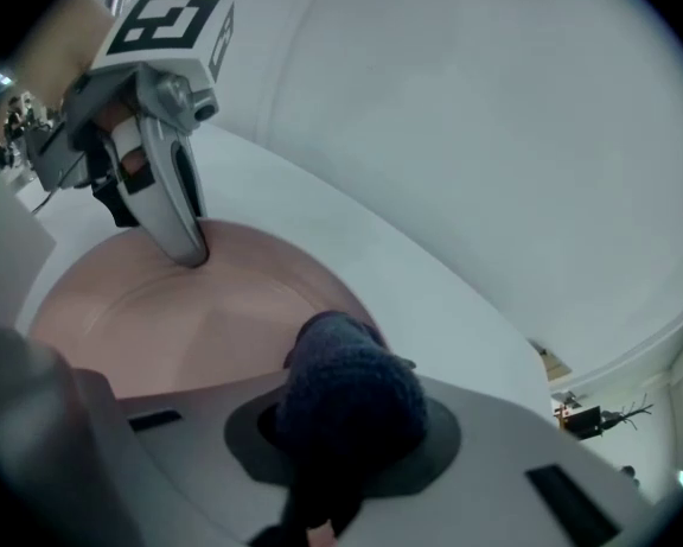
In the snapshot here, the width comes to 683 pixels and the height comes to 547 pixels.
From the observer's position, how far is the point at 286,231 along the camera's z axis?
0.203 meters

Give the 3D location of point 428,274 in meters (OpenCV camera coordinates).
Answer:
(0.131, 0.002, 0.251)

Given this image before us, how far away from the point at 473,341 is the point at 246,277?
0.937 feet

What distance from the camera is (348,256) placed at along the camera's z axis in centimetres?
21.3

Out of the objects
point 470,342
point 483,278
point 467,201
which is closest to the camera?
point 470,342

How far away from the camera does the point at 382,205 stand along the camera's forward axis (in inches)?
14.51

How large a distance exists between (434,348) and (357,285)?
0.114 meters

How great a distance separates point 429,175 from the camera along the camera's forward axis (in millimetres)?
286

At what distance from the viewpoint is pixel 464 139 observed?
219mm

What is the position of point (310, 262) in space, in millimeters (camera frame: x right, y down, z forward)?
(-24, -8, 133)

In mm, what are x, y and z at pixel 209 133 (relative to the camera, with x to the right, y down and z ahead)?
(-298, -311, 287)

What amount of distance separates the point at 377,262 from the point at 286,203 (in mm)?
148

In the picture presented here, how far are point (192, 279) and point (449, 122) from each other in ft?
1.315

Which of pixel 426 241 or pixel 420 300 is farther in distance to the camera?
pixel 426 241

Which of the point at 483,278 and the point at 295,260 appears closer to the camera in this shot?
the point at 295,260

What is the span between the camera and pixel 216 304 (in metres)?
0.125

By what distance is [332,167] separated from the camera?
34.9cm

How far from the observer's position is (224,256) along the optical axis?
0.437ft

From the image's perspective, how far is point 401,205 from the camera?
351 millimetres

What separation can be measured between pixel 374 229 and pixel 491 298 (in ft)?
1.347

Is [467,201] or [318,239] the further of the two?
[467,201]

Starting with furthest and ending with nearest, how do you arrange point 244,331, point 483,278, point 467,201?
point 483,278 > point 467,201 > point 244,331

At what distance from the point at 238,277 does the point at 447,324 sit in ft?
0.790
